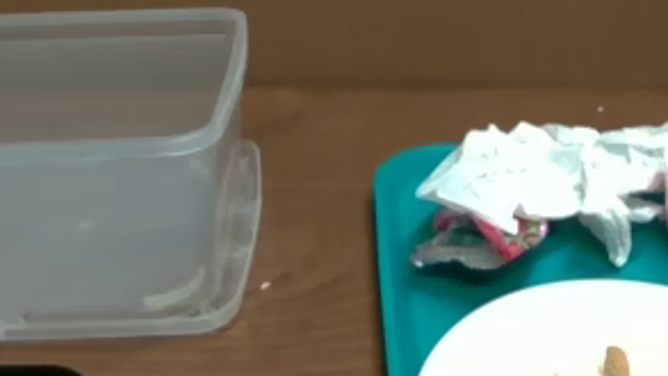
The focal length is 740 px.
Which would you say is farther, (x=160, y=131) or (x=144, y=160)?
(x=160, y=131)

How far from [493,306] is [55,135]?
0.32 metres

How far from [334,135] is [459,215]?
6.66 inches

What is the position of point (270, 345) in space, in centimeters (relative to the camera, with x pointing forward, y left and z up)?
(35.1, 3.0, -7.5)

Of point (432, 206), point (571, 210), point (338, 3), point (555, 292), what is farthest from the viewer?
point (338, 3)

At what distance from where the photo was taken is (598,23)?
0.57 meters

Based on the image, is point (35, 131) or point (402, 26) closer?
point (35, 131)

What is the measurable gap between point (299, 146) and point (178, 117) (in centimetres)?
8.6

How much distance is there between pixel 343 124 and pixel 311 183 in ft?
0.28

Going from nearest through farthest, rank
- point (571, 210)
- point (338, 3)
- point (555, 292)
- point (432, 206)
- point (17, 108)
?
point (555, 292) < point (571, 210) < point (432, 206) < point (17, 108) < point (338, 3)

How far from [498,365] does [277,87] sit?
13.62 inches

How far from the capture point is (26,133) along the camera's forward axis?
1.634ft

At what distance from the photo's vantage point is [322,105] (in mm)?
574

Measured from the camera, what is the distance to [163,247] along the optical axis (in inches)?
13.34

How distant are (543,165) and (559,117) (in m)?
0.16

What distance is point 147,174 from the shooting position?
1.036 ft

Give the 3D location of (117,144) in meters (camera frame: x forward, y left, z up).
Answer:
(0.311, 0.091, 0.018)

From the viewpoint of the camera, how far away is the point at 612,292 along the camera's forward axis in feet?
1.10

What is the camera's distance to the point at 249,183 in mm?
474

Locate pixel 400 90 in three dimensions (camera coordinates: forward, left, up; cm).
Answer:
(59.3, -5.3, 7.8)

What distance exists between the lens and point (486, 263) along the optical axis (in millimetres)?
375

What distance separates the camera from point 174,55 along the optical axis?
471 millimetres

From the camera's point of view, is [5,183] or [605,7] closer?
[5,183]
